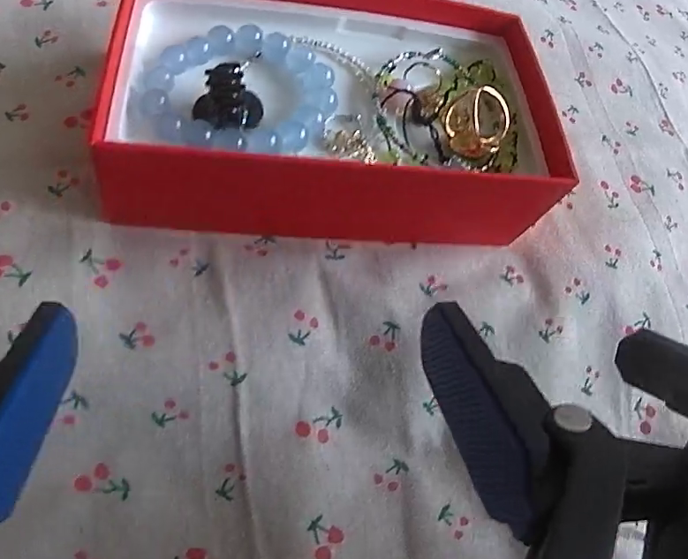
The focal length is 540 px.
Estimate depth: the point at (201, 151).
Around 0.157 m

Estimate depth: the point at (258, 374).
Around 0.188 m

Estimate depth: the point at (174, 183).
Around 0.171 m

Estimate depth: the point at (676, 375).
Around 0.136 m

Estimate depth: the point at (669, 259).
Around 0.255 m

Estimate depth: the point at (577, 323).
Around 0.227 m

